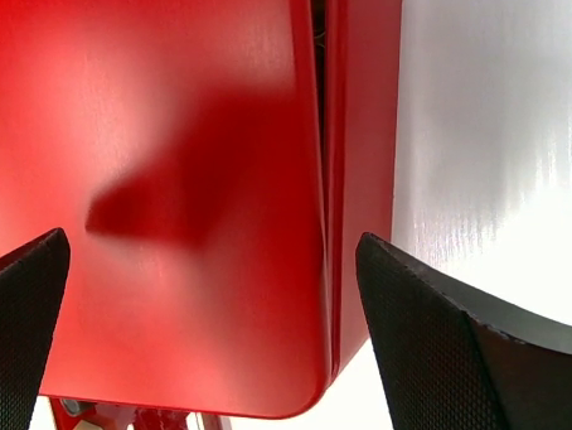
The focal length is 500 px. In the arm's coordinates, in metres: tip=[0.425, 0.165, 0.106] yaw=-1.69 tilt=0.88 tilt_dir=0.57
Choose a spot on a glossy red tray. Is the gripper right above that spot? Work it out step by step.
Glossy red tray: at (87, 54)
Where the gripper would land: (210, 247)
Error right in the image ≈ -0.025 m
Error up in the image ≈ 0.056 m
Image right, in the arm's axes = (cos(yaw), sin(yaw)) = (cos(-1.69), sin(-1.69)) = (-0.119, -0.993)
Image up, in the arm's axes = (-sin(yaw), cos(yaw)) = (0.993, -0.119)
Move = error right × image right + error up × image up = -0.025 × (-0.119, -0.993) + 0.056 × (0.993, -0.119) = (0.059, 0.018) m
New position = tip + move = (0.425, 0.165) + (0.059, 0.018) = (0.484, 0.183) m
Distance to move = √(0.059² + 0.018²) = 0.062 m
Lined up (within 0.02 m)? 0.062 ≥ 0.02, so no
